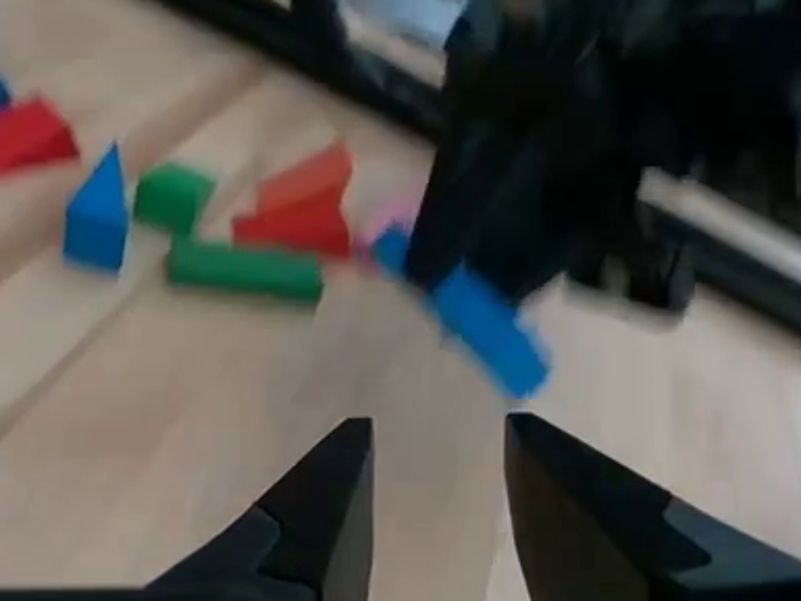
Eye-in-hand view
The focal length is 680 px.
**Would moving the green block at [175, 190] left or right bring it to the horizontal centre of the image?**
Right.

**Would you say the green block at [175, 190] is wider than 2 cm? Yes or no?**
Yes.

